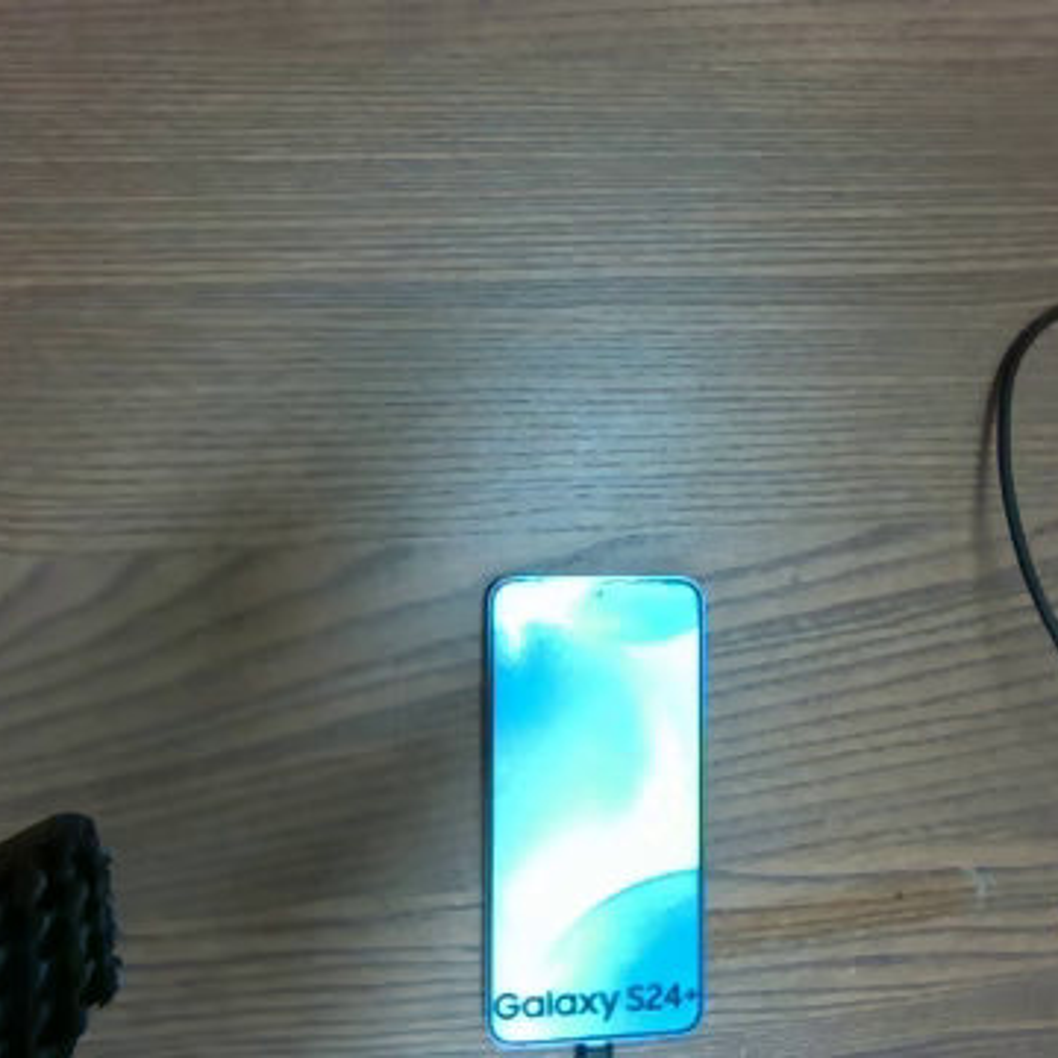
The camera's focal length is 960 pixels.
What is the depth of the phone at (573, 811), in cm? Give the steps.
Actual size ≈ 7.4 cm
Endpoints: (486, 811), (700, 811)
Size in pixels = 700 - 486 = 214 px
Depth = focal length · actual size / size in pixels = 960 · 7.4 / 214 = 33.2 cm
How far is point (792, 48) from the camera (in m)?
0.358
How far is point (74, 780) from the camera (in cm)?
30.9
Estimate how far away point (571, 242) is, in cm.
34.2
